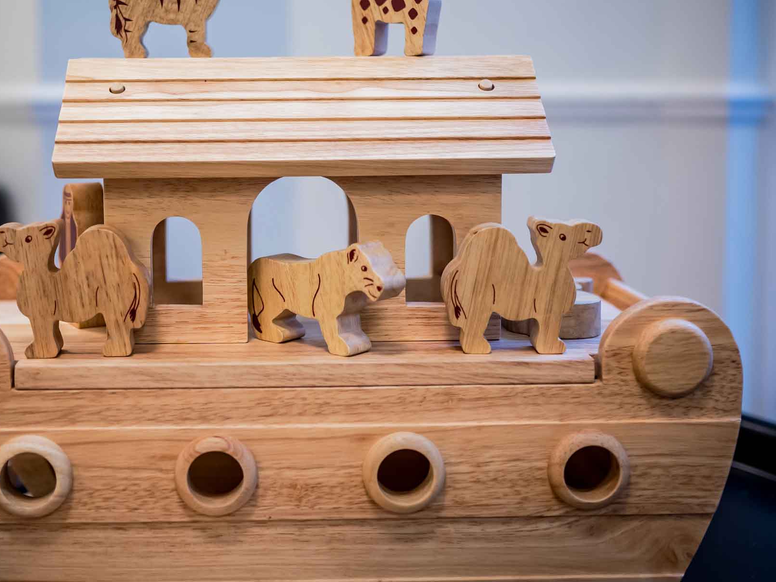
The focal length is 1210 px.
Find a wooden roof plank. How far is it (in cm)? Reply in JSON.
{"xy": [304, 160], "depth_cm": 54.4}
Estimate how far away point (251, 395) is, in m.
0.537
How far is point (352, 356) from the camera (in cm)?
54.8
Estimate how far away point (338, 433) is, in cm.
53.9
